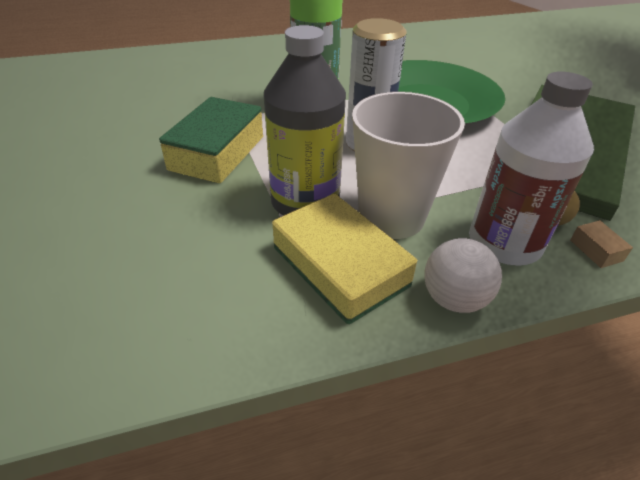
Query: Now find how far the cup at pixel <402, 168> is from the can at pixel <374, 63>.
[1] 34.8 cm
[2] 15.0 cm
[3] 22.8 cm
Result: [2] 15.0 cm
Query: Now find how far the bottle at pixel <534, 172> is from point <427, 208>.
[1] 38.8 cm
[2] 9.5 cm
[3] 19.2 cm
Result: [2] 9.5 cm
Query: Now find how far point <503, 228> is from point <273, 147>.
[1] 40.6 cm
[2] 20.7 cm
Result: [2] 20.7 cm
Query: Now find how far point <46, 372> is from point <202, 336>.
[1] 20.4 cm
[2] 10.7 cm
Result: [2] 10.7 cm
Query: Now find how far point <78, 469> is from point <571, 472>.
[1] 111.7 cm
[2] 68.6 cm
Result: [1] 111.7 cm
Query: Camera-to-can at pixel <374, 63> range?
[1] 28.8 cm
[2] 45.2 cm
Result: [2] 45.2 cm
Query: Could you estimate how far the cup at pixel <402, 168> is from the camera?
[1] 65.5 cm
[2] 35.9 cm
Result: [2] 35.9 cm
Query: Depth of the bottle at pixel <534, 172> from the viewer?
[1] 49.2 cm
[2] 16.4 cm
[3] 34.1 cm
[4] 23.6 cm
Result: [3] 34.1 cm
